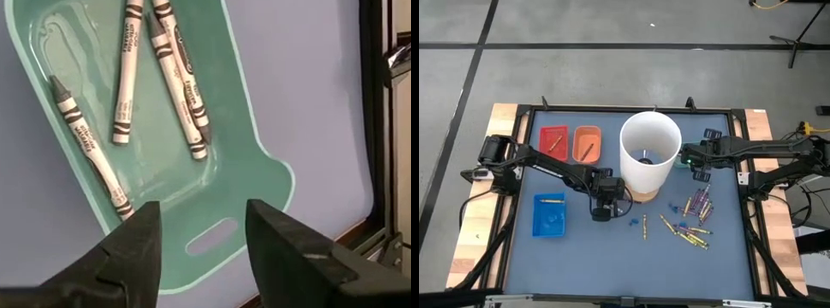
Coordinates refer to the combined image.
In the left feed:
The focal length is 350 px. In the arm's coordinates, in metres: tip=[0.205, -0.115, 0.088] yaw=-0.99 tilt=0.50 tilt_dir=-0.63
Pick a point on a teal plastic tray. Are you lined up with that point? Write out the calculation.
Teal plastic tray: pixel (245, 133)
Spot straight below the gripper: (111, 168)
Gap right in the image ≈ 0.076 m
Gap up in the image ≈ 0.019 m
Image right, in the arm's axes = (cos(yaw), sin(yaw)) = (cos(-0.99), sin(-0.99)) = (0.549, -0.836)
Image up, in the arm's axes = (-sin(yaw), cos(yaw)) = (0.836, 0.549)
Move = gap right × image right + gap up × image up = 0.076 × (0.549, -0.836) + 0.019 × (0.836, 0.549) = (0.058, -0.053) m
New position = tip + move = (0.205, -0.115) + (0.058, -0.053) = (0.263, -0.168) m
Length of the move = √(0.058² + (-0.053)²) = 0.079 m
Lined up (within 0.02 m)? 0.079 ≥ 0.02, so no
